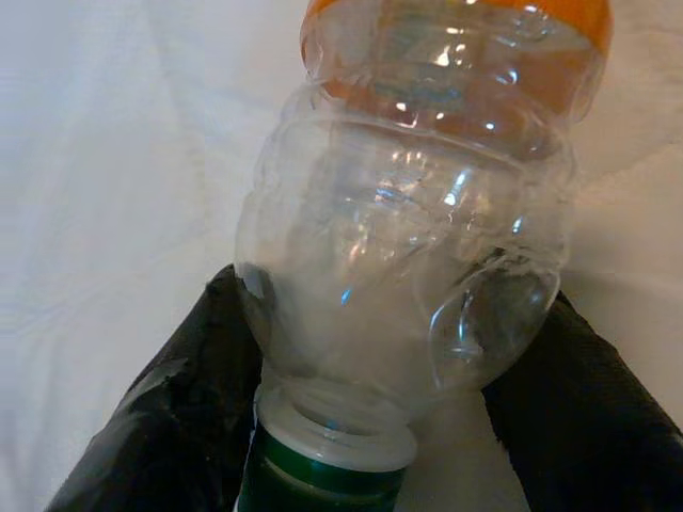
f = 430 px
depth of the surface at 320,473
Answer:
6.8 centimetres.
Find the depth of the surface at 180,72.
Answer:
13.0 centimetres.
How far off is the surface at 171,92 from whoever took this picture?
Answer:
13.1 centimetres.
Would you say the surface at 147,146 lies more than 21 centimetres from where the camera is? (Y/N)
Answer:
N.
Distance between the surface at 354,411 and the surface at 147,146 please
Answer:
10.7 centimetres.
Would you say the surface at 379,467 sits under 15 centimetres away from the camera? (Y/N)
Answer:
Y.
